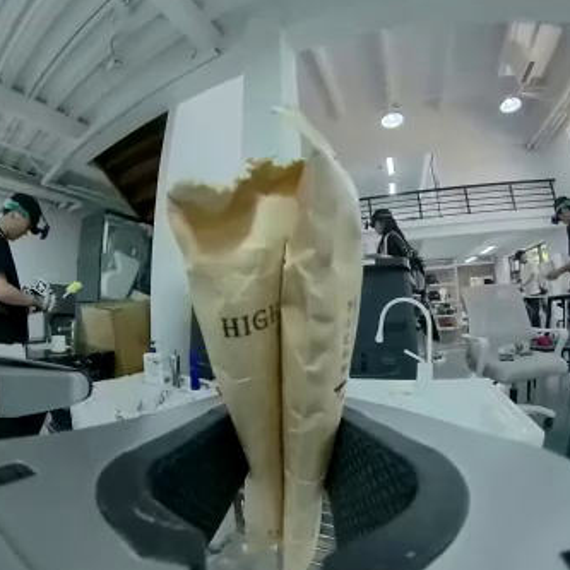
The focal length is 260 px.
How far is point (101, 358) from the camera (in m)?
1.341
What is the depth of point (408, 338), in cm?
111.3
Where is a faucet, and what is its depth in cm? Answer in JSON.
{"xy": [425, 372], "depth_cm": 83.8}
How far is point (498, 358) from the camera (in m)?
1.164
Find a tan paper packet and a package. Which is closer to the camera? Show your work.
Tan paper packet: pixel (322, 267), depth ≈ 6.2 cm
Package: pixel (117, 326), depth ≈ 141.6 cm
Compare the depths: 6.2 < 141.6
Answer: tan paper packet
